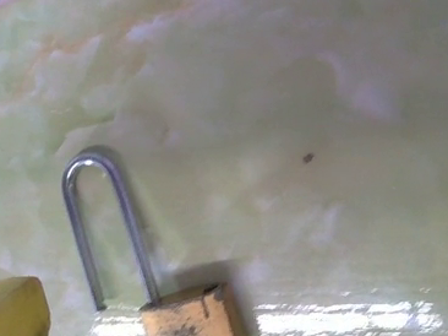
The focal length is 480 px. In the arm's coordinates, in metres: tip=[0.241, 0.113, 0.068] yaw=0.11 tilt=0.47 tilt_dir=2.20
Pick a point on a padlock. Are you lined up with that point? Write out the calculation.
Padlock: at (192, 335)
Where the gripper would land: (309, 220)
Offset right in the image ≈ -0.034 m
Offset up in the image ≈ -0.033 m
Image right, in the arm's axes = (cos(yaw), sin(yaw)) = (cos(0.11), sin(0.11)) = (0.994, 0.110)
Image up, in the arm's axes = (-sin(yaw), cos(yaw)) = (-0.110, 0.994)
Move = offset right * image right + offset up * image up = -0.034 * (0.994, 0.110) + (-0.033) * (-0.110, 0.994) = (-0.030, -0.037) m
New position = tip + move = (0.241, 0.113) + (-0.030, -0.037) = (0.211, 0.076) m
Distance to move = sqrt((-0.030)^2 + (-0.037)^2) = 0.048 m
Lined up (within 0.02 m)? 0.048 >= 0.02, so no
